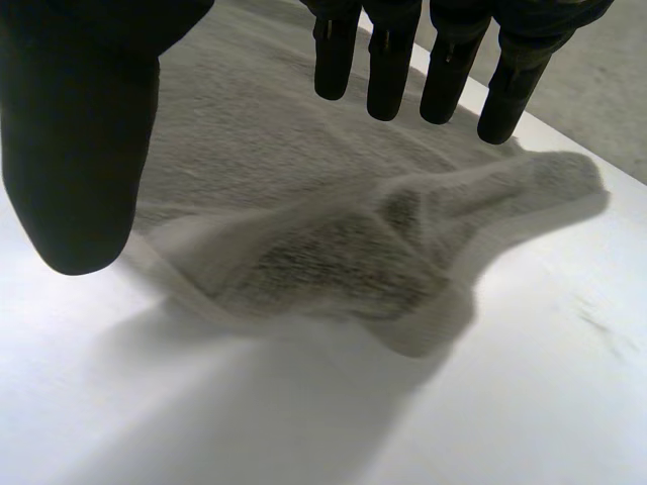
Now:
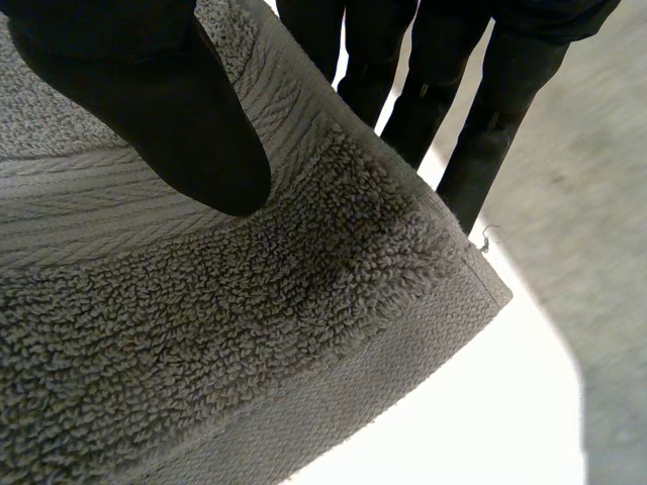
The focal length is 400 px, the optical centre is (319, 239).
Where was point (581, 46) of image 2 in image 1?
out of view
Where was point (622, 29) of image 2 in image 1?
out of view
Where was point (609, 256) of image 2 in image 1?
out of view
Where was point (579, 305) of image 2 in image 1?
out of view
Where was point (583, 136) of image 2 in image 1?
out of view
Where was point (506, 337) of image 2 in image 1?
out of view
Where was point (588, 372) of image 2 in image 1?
out of view
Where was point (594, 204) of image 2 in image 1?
out of view
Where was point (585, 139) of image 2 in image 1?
out of view
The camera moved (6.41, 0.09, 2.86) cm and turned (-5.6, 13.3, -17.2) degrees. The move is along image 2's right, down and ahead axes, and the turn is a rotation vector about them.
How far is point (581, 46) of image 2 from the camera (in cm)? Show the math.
Same point in image 1: out of view, so can't triangulate
Depth: about 44.2 cm
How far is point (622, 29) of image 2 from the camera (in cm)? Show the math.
Same point in image 1: out of view, so can't triangulate
Depth: about 41.8 cm
